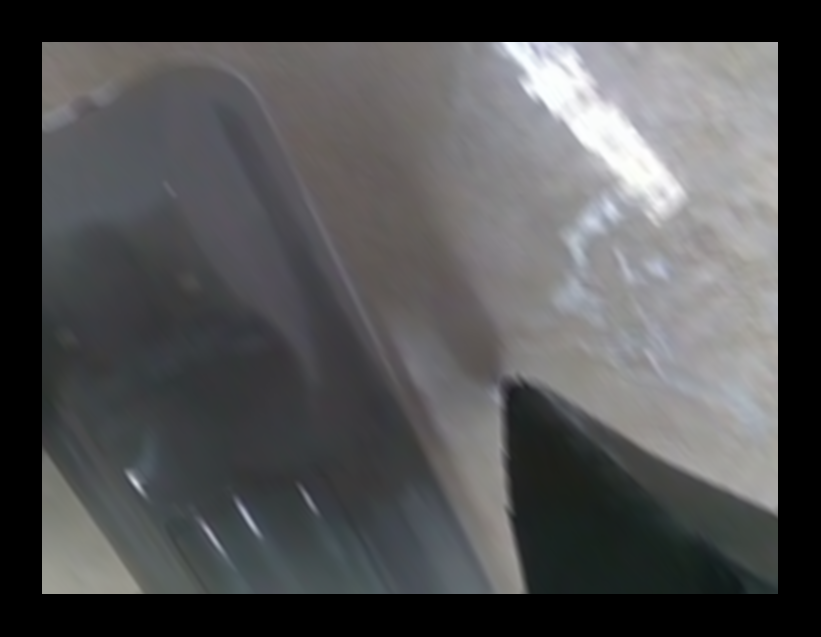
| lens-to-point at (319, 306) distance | 13.0 centimeters |
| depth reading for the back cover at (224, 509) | 13.3 centimeters |
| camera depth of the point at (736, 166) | 15.0 centimeters |
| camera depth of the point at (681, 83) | 14.2 centimeters |
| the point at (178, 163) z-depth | 11.6 centimeters |
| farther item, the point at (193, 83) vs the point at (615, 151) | The point at (615, 151) |
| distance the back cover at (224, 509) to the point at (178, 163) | 4.8 centimeters |
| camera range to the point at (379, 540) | 14.4 centimeters |
